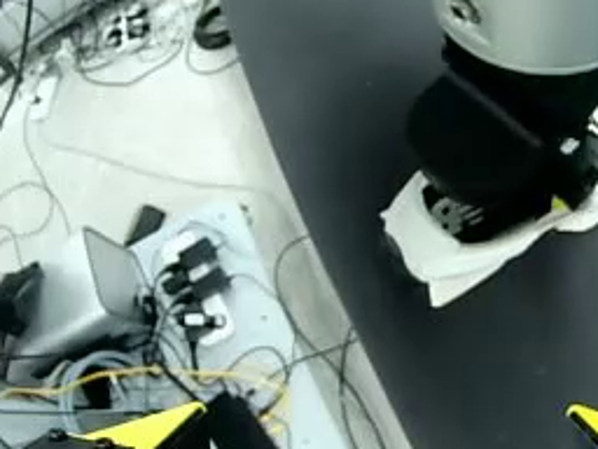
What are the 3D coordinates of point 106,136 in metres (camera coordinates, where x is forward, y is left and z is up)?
(1.564, 0.656, 0.292)

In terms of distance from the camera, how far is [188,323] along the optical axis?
3.520 ft

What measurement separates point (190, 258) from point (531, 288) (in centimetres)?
90.3

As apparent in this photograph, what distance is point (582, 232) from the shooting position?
38.8cm

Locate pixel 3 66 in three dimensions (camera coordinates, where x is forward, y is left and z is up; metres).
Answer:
(1.712, 1.248, 0.641)

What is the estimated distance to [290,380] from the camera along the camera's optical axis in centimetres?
105.9

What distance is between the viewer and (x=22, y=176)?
1.624 meters

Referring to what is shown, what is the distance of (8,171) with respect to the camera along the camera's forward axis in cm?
165.3

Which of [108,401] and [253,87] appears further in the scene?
[108,401]

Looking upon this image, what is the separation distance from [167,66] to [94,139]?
13.52 inches

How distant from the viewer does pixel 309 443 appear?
1009mm

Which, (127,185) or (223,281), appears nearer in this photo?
(223,281)

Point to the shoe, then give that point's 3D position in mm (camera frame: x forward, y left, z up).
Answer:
[454,263], at (345, -112, -28)

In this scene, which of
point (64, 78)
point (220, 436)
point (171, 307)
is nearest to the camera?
point (220, 436)

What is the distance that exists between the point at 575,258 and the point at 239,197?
41.62 inches

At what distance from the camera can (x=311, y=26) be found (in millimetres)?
534

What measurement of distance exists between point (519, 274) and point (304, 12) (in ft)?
1.238

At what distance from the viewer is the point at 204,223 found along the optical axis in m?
1.239
